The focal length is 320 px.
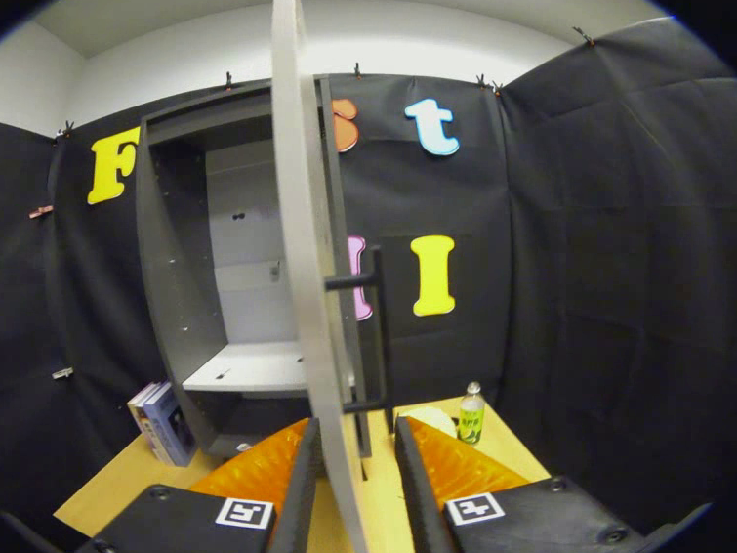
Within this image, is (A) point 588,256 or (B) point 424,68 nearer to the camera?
(A) point 588,256

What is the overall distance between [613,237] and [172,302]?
112.0 cm

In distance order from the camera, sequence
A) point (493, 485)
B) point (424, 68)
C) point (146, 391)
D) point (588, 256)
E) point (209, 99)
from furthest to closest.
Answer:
point (424, 68), point (588, 256), point (146, 391), point (209, 99), point (493, 485)

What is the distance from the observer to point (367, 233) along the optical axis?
1046 mm

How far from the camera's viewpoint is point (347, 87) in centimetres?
98.7

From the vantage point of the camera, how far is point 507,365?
1.205 m

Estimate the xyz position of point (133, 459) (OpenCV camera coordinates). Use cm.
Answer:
(-68.9, 61.1, 59.2)

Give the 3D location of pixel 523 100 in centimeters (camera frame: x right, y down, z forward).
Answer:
(60.5, -78.6, 95.2)

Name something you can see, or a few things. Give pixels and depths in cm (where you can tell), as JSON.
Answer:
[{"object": "shoe cabinet", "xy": [192, 267], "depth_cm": 65.7}, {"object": "bottle", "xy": [472, 414], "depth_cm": 67.6}, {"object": "table", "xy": [114, 492]}]

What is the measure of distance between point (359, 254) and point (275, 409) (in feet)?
1.989

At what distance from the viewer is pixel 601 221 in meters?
0.750

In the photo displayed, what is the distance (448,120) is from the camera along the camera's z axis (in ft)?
3.478

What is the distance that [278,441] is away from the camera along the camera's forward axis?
11.2 cm

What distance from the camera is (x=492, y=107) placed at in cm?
110.0

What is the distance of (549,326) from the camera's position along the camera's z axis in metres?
1.019

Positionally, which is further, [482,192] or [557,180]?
[482,192]

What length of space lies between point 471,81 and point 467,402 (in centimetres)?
139.2

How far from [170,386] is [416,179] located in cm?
105.6
